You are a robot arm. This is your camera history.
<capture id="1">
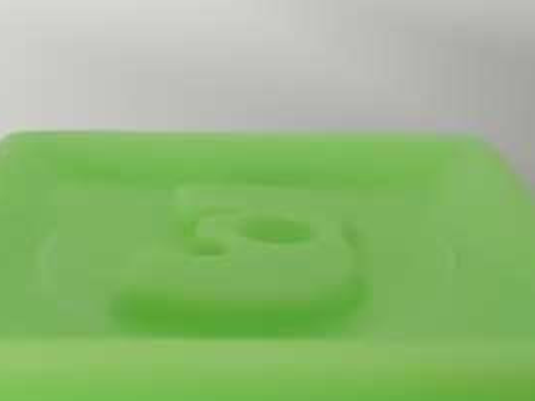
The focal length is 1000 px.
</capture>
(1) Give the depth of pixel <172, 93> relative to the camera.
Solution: 0.245 meters
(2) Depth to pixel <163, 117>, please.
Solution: 0.246 meters
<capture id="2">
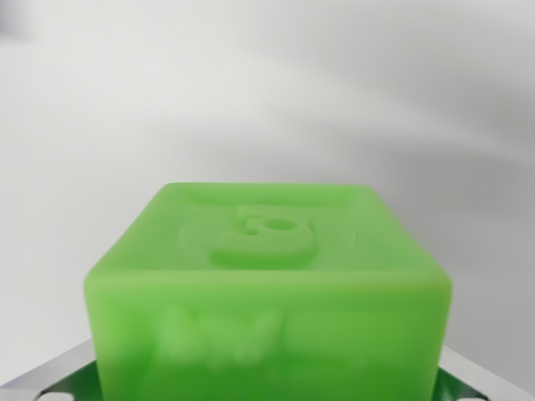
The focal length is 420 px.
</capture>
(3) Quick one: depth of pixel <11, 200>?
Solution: 0.265 meters
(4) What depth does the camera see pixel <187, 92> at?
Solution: 0.245 meters
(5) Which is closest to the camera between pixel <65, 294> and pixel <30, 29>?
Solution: pixel <30, 29>
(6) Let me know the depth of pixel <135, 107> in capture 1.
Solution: 0.246 meters
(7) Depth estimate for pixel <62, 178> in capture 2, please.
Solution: 0.260 meters
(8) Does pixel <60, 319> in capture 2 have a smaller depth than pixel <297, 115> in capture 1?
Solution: no
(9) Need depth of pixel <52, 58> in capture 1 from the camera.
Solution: 0.242 meters
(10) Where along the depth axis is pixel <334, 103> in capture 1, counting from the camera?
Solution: 0.245 meters
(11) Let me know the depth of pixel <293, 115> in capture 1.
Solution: 0.246 meters
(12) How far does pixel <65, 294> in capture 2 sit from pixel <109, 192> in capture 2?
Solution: 0.079 meters
